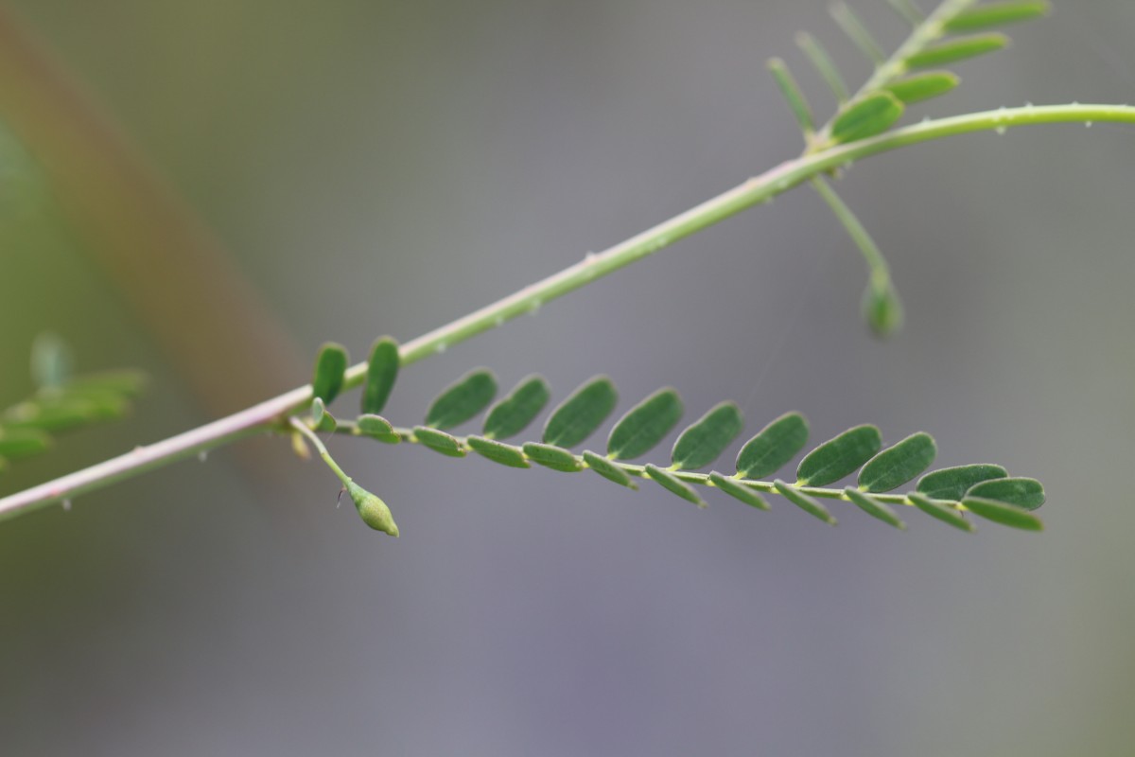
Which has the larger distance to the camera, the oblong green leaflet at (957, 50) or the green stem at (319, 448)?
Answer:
The oblong green leaflet
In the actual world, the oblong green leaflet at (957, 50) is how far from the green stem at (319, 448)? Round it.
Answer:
3 in
